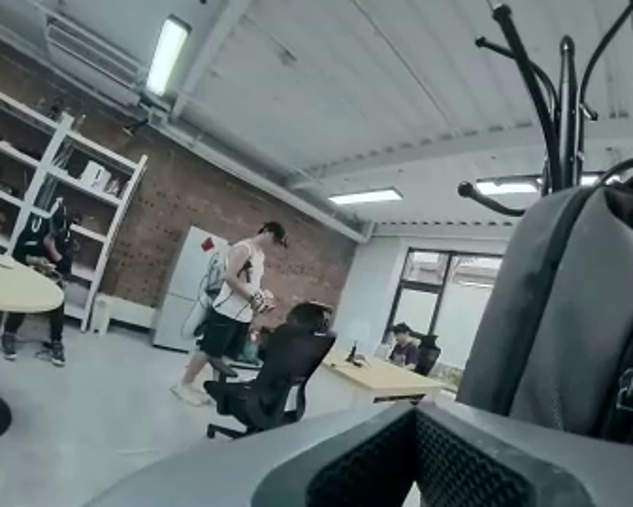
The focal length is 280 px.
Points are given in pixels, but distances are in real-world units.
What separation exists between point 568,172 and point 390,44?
6.235 ft

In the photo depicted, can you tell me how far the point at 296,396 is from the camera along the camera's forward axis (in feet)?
5.273

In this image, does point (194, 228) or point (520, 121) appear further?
point (194, 228)

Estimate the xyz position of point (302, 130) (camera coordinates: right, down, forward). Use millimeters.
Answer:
(-199, -1346, 3095)

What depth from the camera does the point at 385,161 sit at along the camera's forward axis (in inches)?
110.73

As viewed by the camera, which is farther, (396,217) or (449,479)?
(396,217)

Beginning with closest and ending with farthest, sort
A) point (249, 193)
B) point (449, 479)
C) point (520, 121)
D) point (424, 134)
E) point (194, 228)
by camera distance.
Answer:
point (449, 479) → point (520, 121) → point (424, 134) → point (194, 228) → point (249, 193)

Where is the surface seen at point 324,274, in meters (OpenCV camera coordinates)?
(0.137, 0.356, 4.962)

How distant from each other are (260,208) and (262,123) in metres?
1.385

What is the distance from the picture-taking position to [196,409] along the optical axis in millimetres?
2123

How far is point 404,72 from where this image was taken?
1.797 meters

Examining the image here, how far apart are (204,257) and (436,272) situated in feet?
10.552

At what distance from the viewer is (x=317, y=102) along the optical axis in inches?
99.98

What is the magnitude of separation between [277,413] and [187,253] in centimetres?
244.2

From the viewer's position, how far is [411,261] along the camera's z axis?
14.561 ft

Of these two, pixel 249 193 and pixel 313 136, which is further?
pixel 249 193

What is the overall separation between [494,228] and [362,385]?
296.3 cm

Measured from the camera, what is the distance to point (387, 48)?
1654 mm

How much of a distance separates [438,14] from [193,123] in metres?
3.304

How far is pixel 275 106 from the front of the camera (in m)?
2.833

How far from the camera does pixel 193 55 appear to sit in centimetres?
227.6

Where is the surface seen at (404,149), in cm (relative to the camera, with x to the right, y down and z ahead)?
(82.4, -104.7, 263.8)

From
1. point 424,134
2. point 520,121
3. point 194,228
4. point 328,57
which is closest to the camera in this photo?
point 520,121
